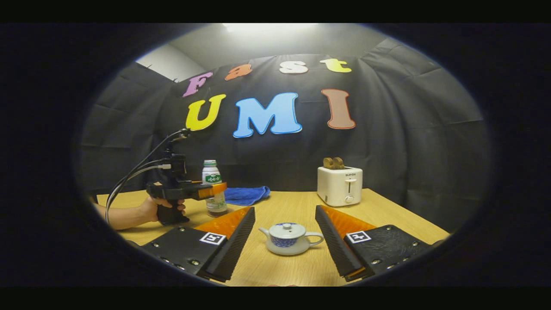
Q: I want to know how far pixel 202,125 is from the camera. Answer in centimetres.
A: 67.0 centimetres
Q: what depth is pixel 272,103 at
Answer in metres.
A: 0.616 metres
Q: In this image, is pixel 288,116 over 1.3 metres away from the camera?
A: nope
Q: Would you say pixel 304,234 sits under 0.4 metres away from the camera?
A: yep
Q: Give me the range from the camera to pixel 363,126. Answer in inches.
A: 21.8 inches
